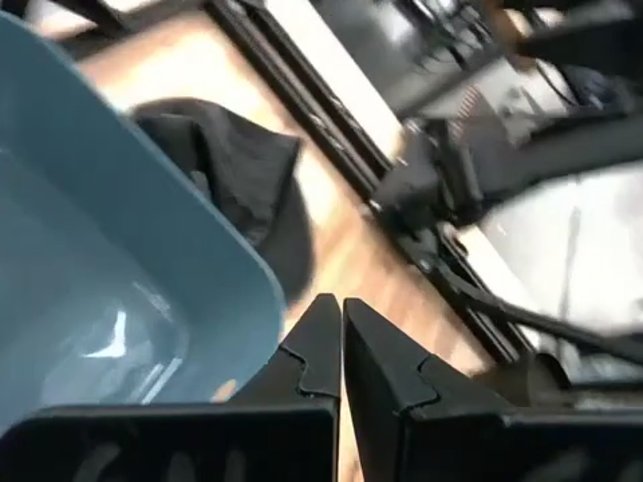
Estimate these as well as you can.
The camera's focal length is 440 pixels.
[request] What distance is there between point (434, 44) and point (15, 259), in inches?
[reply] 110.1 inches.
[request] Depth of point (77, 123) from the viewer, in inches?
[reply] 11.1 inches.
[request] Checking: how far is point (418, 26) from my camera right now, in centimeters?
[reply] 265.3 centimeters.
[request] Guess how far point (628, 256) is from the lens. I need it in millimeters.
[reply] 3847 millimeters.
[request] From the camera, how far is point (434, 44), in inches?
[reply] 104.6 inches.
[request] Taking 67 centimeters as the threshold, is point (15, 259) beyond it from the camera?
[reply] No.
